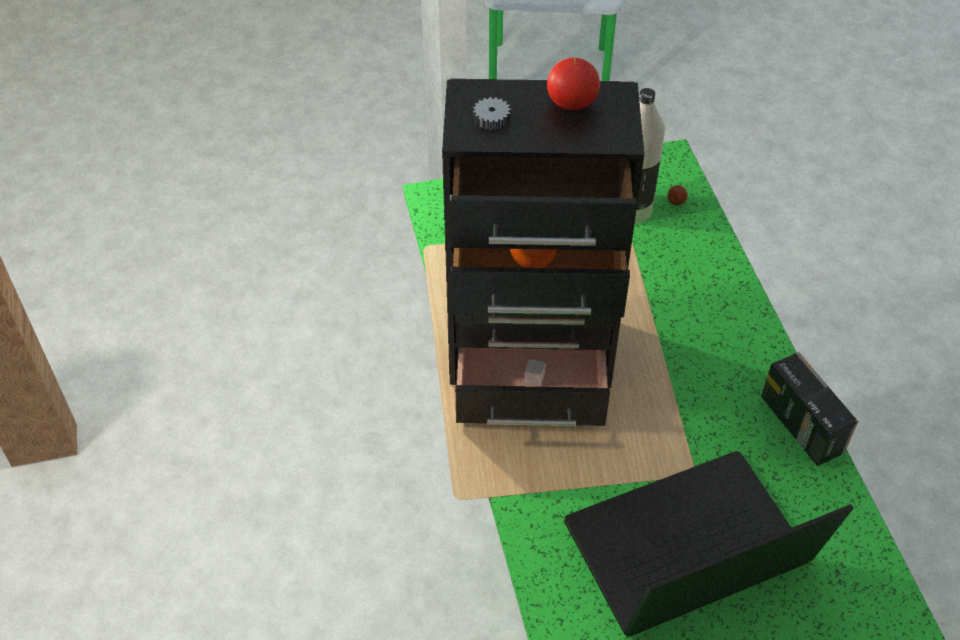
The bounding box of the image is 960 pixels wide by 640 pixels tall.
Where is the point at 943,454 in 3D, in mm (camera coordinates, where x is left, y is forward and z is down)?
(-1258, 3224, 365)

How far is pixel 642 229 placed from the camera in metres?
2.472

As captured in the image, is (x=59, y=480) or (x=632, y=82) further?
(x=59, y=480)

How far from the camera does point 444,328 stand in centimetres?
230.0

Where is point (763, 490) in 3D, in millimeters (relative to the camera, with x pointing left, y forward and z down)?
(-490, 2053, 295)

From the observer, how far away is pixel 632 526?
200.8 centimetres

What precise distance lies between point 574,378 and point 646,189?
457 millimetres

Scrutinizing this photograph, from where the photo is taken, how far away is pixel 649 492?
2051mm

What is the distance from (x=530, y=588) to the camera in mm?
1947

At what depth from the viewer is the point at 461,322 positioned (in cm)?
199.1

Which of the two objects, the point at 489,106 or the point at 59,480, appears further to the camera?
the point at 59,480

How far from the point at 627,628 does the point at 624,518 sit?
0.694 feet

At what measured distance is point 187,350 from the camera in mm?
3453

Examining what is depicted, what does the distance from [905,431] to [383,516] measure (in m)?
1.449

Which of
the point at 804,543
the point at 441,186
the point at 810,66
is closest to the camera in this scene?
the point at 804,543

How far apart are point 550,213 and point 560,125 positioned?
0.158 m

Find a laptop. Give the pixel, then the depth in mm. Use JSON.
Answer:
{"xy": [690, 536], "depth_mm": 1995}

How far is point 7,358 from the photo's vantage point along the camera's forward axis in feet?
9.427

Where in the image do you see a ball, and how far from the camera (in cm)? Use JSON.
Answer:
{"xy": [677, 195], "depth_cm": 248.6}
